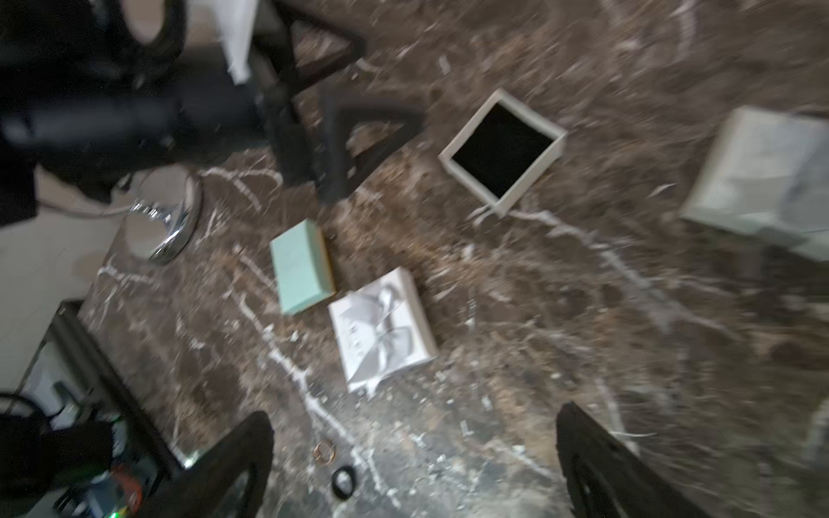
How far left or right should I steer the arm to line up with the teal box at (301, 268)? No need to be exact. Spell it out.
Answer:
Twelve centimetres left
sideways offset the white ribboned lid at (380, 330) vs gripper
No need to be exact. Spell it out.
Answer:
Three centimetres left
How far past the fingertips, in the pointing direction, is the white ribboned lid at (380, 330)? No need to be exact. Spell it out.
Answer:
Twelve centimetres
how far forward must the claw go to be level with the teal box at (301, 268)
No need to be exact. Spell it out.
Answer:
Twenty centimetres
